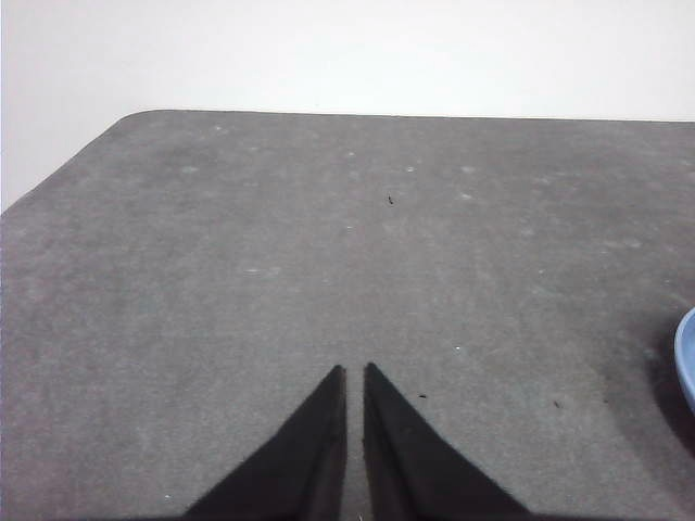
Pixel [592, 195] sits 0.504 m from the camera.
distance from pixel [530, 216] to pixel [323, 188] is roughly 0.202 m
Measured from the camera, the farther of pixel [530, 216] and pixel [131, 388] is pixel [530, 216].
